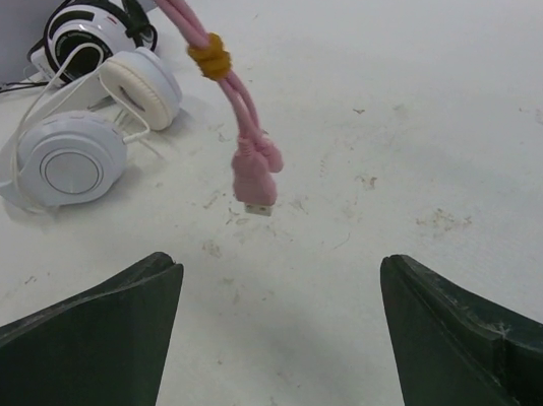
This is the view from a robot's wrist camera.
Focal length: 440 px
Considering the white headset near 56,164 and the black-and-white headset near 99,17, the object farther from the gripper's fingertips is the black-and-white headset.
In this shot, the vertical image direction of the black-and-white headset near 99,17 with respect to the ear cup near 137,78 is up.
The direction the ear cup must move sideways to be horizontally centred in the image is right.
